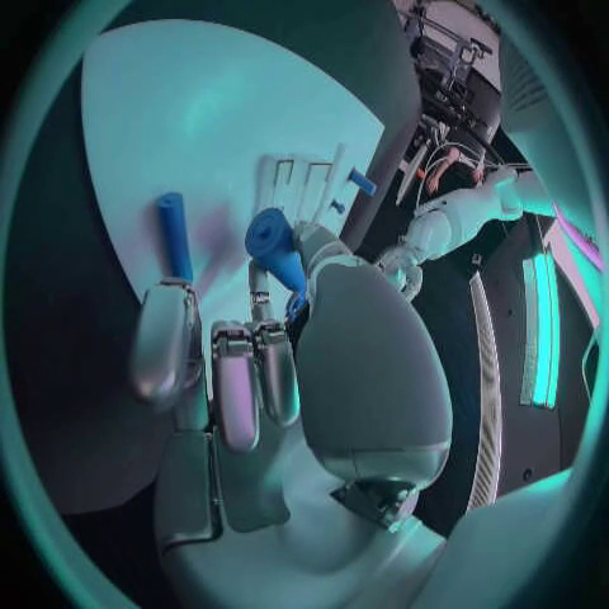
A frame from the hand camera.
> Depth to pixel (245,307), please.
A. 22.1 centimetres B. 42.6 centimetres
A
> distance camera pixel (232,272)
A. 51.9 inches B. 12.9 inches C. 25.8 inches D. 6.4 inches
D
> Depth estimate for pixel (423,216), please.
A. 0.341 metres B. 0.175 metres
A
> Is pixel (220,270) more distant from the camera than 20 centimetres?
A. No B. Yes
A
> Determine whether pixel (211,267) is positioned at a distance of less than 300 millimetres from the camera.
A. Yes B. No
A
